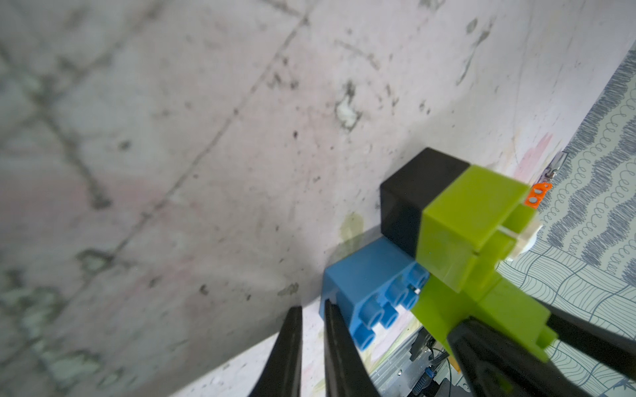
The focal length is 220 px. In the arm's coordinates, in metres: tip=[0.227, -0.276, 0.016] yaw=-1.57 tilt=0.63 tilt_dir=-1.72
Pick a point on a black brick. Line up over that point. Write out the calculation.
Black brick: at (412, 192)
Going straight down, the gripper lands at: (306, 308)
Error right in the picture ≈ 0.042 m
Error up in the picture ≈ 0.049 m
Picture right, in the arm's axes = (cos(yaw), sin(yaw)) = (cos(-1.57), sin(-1.57)) = (0.001, -1.000)
Picture up, in the arm's axes = (-sin(yaw), cos(yaw)) = (1.000, 0.001)
Move = error right · picture right + error up · picture up = 0.042 · (0.001, -1.000) + 0.049 · (1.000, 0.001) = (0.049, -0.042) m
Target = tip + move = (0.227, -0.276) + (0.049, -0.042) = (0.276, -0.318) m
Length of the move = √(0.049² + (-0.042)²) = 0.065 m
Lined up already (within 0.02 m)? 0.065 ≥ 0.02, so no
